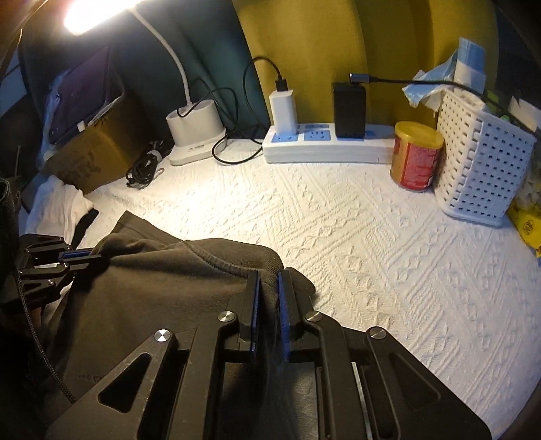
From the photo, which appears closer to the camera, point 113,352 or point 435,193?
point 113,352

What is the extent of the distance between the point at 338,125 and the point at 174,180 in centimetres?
24.0

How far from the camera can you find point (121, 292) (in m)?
0.14

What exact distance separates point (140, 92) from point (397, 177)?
458mm

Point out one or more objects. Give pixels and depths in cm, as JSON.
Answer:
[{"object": "bench", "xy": [389, 236], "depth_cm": 15.9}]

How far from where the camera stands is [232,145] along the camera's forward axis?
0.33m

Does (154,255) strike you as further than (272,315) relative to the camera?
Yes

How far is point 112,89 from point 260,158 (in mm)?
299

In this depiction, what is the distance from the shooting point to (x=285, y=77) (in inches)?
9.03

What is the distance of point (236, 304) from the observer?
0.09 metres

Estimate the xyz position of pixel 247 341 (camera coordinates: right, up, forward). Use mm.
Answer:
(-7, -44, 67)

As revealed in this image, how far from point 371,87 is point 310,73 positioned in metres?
0.08

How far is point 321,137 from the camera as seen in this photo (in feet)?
0.79

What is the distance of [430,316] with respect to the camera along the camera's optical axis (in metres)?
0.10

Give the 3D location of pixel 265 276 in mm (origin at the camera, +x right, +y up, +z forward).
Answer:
(-1, -36, 130)

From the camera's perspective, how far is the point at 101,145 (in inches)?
10.73

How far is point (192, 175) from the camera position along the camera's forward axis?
0.28 m

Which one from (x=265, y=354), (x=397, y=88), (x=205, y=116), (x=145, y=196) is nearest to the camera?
(x=265, y=354)
